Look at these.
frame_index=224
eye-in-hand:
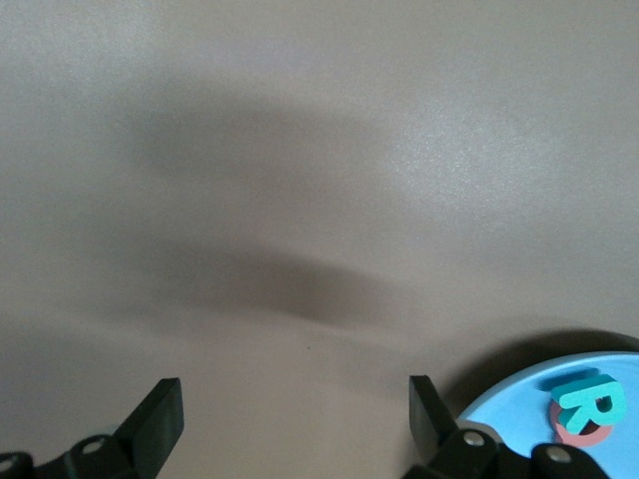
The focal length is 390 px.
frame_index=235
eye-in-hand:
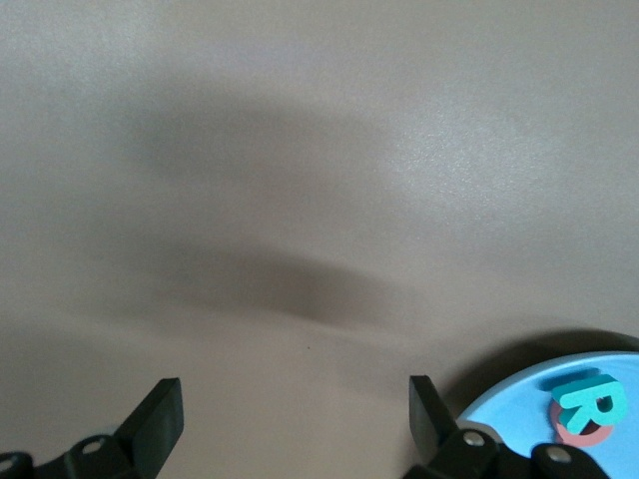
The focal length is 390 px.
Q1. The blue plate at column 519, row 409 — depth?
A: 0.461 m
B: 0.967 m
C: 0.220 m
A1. C

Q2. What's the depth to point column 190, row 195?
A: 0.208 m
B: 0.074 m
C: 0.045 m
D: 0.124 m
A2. A

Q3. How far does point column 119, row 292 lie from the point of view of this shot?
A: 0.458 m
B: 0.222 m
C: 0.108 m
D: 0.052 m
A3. B

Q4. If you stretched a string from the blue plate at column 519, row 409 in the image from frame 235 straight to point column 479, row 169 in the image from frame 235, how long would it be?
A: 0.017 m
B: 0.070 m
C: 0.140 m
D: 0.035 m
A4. C

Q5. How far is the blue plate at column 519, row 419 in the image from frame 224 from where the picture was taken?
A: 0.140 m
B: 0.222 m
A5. B

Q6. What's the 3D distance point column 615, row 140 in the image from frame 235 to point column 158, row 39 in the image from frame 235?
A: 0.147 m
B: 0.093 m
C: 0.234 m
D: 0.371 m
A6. C

